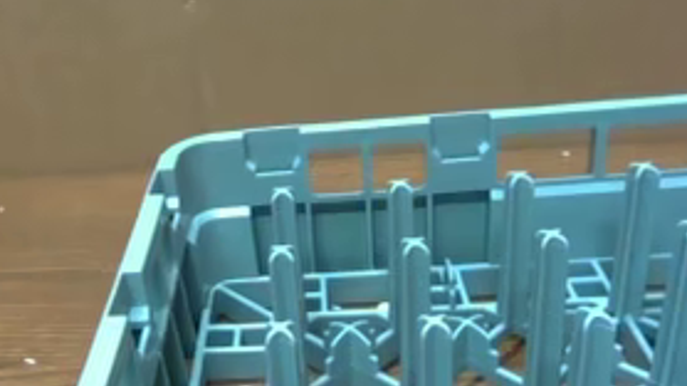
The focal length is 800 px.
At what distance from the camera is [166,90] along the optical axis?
615 mm

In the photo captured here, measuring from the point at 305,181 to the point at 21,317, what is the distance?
0.618ft

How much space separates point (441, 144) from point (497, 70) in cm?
20.4

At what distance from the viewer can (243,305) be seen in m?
0.426

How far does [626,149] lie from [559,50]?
8.8 cm

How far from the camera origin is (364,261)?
17.69 inches

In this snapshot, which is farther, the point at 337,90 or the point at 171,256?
the point at 337,90

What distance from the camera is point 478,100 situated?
616 millimetres

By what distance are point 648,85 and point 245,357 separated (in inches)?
14.82

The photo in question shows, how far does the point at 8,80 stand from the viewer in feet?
2.007

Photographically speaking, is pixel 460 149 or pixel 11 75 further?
pixel 11 75

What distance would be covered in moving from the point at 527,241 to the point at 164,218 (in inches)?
7.12

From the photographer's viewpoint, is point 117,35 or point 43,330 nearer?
point 43,330

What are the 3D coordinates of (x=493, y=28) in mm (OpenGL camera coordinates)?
(103, 116, -593)

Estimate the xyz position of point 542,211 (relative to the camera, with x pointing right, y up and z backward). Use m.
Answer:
(0.100, -0.010, -0.434)

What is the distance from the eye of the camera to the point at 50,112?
2.042 feet

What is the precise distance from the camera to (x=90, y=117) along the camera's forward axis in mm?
624

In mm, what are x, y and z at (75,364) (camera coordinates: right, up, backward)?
(-142, -92, -410)

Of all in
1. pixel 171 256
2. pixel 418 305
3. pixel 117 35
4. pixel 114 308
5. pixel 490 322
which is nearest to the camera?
pixel 114 308

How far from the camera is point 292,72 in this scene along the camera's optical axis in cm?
60.8

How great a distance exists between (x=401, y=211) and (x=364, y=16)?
0.237 metres

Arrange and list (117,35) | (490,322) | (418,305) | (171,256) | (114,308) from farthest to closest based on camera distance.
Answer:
1. (117,35)
2. (490,322)
3. (418,305)
4. (171,256)
5. (114,308)

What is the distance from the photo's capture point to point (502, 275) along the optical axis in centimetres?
40.3
